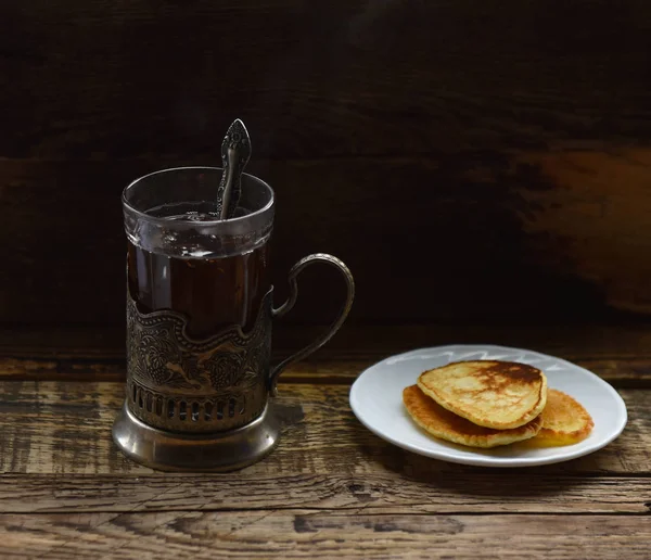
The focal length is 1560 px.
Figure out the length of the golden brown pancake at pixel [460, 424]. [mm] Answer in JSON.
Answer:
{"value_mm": 65}
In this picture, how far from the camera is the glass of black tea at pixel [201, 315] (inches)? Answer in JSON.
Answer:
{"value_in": 28.8}
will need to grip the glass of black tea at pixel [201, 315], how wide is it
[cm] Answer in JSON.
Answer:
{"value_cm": 10.3}
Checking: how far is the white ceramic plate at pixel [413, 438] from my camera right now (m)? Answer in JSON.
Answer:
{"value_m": 0.762}
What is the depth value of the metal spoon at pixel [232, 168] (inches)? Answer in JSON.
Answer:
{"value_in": 29.3}
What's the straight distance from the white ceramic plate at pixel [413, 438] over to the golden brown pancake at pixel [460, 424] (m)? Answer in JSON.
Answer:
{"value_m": 0.024}
